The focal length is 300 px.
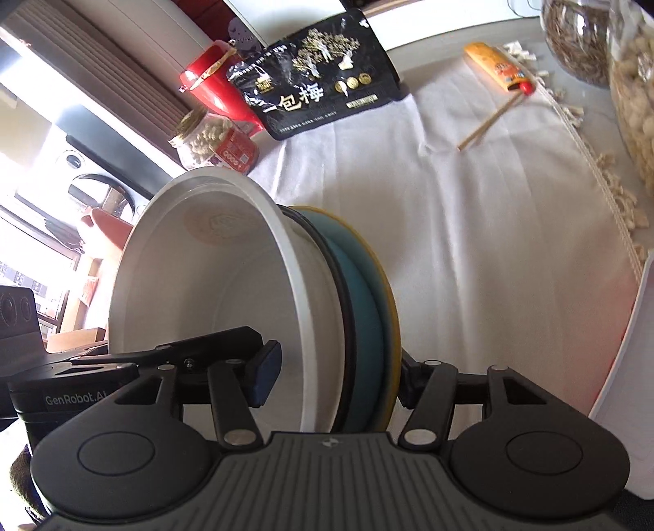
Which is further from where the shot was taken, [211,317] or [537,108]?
[537,108]

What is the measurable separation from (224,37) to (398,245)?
173.9 centimetres

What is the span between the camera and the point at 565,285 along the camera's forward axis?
7.99 inches

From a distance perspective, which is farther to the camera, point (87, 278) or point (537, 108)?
point (87, 278)

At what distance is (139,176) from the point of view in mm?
1414

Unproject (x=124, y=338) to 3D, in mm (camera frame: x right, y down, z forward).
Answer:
(-110, 34, 134)

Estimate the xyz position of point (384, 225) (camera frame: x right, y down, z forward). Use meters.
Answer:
(0.058, -0.054, 0.324)

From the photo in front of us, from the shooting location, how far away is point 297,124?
46.4 centimetres

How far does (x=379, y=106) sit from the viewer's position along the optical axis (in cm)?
41.3

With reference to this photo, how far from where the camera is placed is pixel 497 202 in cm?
26.5

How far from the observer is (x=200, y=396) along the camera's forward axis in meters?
0.081

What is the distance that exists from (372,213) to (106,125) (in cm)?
146.6

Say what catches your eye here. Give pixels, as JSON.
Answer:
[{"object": "white sheet", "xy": [630, 368]}]

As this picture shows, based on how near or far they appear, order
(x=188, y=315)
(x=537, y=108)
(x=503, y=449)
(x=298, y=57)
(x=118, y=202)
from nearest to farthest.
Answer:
(x=503, y=449) < (x=188, y=315) < (x=537, y=108) < (x=298, y=57) < (x=118, y=202)

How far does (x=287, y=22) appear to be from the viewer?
1096 millimetres

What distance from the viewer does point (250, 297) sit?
160mm

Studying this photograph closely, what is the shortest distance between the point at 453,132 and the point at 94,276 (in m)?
2.937

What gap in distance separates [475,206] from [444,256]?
0.063m
